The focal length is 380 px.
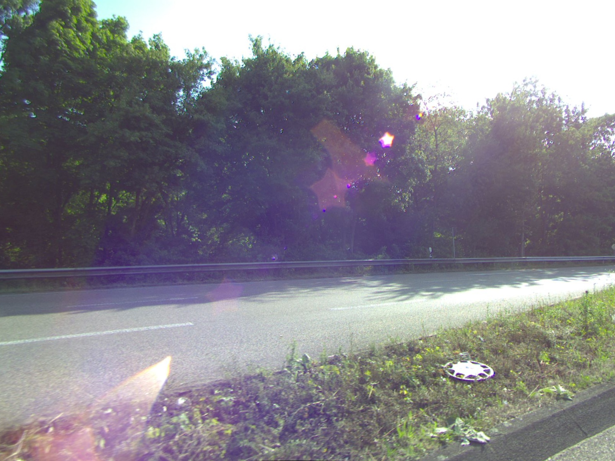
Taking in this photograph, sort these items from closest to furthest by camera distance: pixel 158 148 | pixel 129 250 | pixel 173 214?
pixel 158 148 < pixel 129 250 < pixel 173 214

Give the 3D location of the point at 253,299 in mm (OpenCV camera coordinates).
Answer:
(-1340, 1639, 9308)

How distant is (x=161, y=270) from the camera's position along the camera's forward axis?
47.0ft

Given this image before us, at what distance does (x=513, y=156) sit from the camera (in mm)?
26443

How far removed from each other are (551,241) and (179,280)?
119 feet

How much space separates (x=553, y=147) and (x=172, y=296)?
32036 mm

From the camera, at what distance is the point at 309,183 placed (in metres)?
20.3

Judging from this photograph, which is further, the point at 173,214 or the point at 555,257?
the point at 555,257

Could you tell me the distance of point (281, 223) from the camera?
21959 millimetres

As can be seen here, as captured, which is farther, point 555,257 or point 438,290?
point 555,257

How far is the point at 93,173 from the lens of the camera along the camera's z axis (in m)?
14.3

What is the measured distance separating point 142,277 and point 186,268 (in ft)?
8.76

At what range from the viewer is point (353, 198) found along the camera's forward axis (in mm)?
23494

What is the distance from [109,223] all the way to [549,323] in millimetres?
17958

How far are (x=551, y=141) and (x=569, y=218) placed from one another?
389 inches

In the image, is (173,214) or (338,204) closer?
(338,204)

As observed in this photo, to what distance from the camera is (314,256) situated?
2095cm

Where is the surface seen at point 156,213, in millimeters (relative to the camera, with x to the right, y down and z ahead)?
(-8452, -891, 20931)

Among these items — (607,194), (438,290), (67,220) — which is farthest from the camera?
(607,194)

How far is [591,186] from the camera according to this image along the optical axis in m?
38.9

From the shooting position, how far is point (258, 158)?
64.3 ft

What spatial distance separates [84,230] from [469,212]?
25530 mm

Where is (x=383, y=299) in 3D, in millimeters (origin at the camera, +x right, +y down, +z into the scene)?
(1801, 1589, 9084)
